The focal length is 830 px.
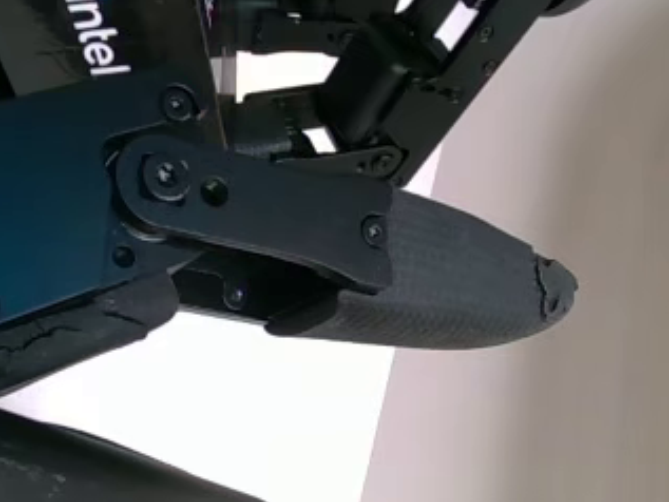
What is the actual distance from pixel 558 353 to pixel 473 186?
166 mm

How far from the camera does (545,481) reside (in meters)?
0.603

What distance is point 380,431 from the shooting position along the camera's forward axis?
64.6 cm

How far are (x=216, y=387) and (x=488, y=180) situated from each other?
16.47 inches

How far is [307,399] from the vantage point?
1.644ft

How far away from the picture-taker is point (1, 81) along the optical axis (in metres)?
0.168

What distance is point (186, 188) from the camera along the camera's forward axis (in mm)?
89

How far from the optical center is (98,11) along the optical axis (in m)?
0.148

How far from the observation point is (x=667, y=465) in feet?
1.933

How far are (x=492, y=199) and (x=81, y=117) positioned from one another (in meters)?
0.659

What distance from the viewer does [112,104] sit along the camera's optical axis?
0.089 metres

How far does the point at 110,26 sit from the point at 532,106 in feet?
2.147

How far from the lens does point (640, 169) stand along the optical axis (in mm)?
709

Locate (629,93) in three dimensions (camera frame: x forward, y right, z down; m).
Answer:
(0.749, 0.246, -0.132)

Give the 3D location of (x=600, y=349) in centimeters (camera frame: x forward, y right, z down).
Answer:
(64.2, 19.4, 7.4)

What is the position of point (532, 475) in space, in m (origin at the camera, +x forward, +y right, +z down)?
(0.607, 0.140, 0.161)
